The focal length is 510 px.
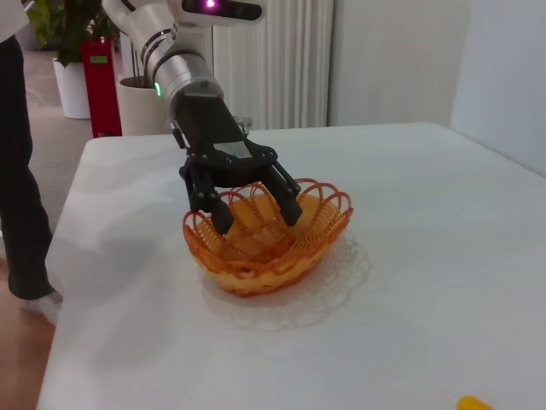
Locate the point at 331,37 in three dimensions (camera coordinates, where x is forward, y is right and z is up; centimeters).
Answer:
(160.9, 16.4, 52.3)

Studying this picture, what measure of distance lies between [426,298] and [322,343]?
10.5cm

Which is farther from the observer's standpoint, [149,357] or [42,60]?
[42,60]

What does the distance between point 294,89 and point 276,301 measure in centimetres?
131.3

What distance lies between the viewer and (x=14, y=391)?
1.161 m

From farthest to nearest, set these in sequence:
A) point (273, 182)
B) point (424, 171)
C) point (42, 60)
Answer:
point (42, 60), point (424, 171), point (273, 182)

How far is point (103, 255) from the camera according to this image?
479 mm

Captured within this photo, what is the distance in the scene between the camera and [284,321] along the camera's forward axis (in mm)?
388

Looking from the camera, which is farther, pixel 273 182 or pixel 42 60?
pixel 42 60

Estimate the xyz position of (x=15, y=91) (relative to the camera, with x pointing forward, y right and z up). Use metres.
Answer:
(1.140, -0.574, 0.249)

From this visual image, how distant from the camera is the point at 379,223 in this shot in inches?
21.58

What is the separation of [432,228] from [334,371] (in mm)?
249

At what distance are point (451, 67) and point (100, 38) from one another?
1.930 metres

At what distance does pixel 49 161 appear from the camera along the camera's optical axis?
232.1 cm

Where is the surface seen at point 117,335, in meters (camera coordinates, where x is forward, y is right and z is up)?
(0.373, -0.115, -0.093)

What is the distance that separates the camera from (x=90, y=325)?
38.3 cm

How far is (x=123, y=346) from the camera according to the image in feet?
1.188

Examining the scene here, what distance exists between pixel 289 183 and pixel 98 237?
202 millimetres

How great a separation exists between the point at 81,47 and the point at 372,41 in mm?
1639

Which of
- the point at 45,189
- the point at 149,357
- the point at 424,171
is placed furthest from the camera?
the point at 45,189

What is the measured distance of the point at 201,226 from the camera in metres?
0.480

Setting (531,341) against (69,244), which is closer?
(531,341)

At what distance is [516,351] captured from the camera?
14.15 inches
